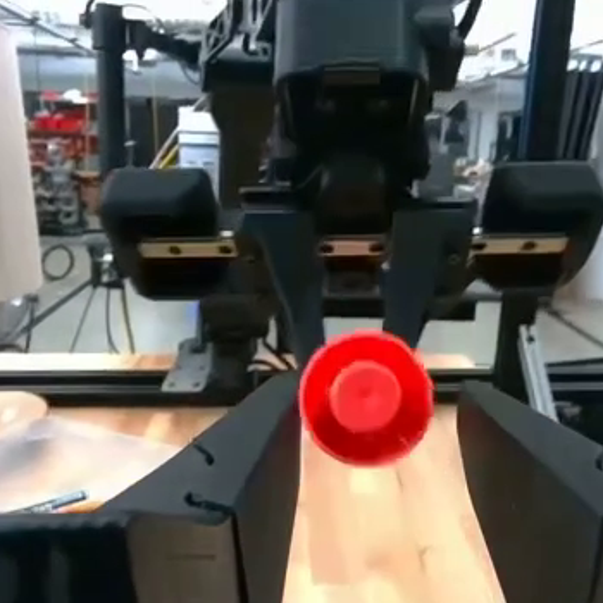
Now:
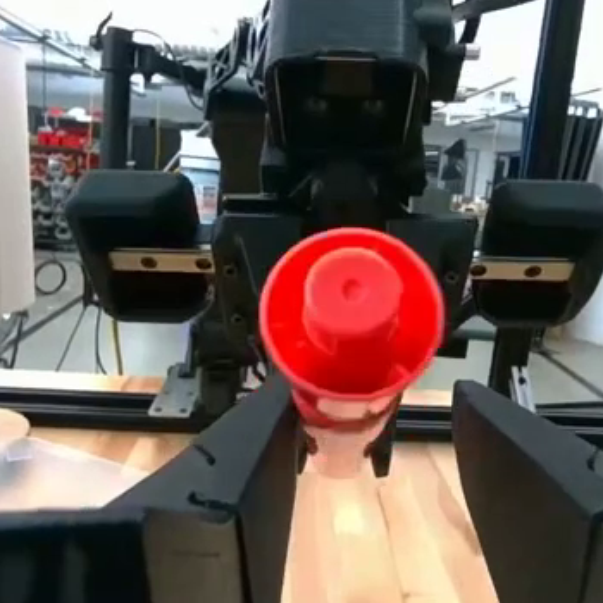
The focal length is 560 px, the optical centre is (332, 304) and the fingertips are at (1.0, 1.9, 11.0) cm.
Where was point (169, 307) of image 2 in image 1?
[193, 288]
